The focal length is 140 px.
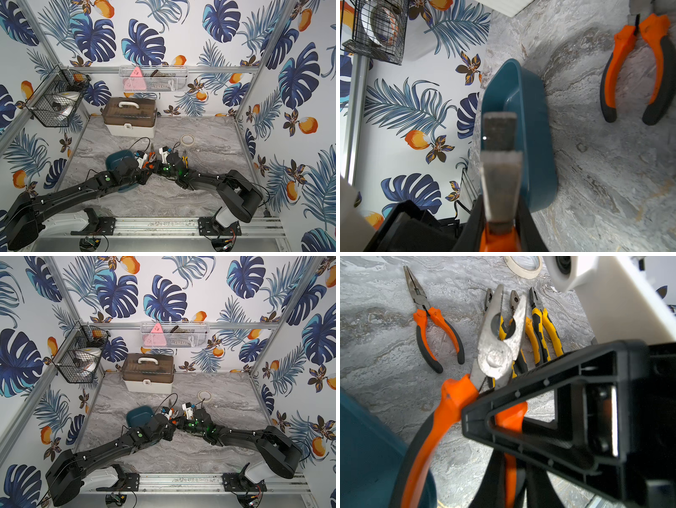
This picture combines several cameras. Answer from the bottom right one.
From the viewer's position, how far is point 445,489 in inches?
7.36

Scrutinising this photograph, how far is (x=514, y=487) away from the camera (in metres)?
0.067

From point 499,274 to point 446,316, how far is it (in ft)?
0.503

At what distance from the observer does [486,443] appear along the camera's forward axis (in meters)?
0.077

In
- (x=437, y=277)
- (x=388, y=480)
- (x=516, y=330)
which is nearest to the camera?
(x=516, y=330)

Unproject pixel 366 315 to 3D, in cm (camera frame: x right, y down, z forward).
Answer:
(-19.2, -8.6, 19.9)

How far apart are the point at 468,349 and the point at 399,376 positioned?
0.099m

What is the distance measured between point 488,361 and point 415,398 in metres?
0.160

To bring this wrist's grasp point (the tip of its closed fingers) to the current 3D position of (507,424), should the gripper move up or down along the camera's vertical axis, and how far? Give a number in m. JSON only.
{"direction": "up", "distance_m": 0.024}

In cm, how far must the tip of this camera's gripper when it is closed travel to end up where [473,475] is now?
13.5

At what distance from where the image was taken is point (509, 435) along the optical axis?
0.246 feet

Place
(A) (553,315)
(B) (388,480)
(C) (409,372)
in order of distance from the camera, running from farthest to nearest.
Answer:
(A) (553,315) → (C) (409,372) → (B) (388,480)

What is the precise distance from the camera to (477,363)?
0.086 m

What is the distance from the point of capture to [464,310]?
0.813ft

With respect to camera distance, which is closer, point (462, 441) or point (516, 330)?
point (516, 330)

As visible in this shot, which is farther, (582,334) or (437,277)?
(582,334)

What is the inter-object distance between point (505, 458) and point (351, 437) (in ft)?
0.636

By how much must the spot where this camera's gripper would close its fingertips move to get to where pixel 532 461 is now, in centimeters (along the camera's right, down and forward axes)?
(0.6, -1.0, -2.9)

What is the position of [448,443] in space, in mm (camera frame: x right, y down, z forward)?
(-79, 76, 198)

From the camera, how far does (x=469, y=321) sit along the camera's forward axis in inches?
9.70

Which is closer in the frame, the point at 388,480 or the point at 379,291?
the point at 388,480

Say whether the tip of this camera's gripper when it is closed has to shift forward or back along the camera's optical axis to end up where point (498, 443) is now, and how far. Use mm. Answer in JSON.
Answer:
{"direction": "back", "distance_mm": 21}

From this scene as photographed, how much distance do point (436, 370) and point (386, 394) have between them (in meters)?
0.063

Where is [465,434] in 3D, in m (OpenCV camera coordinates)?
(-0.022, 0.025, 0.077)

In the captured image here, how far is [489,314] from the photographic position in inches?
3.51

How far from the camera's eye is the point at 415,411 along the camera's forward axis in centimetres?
19.4

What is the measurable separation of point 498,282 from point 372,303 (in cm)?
21.1
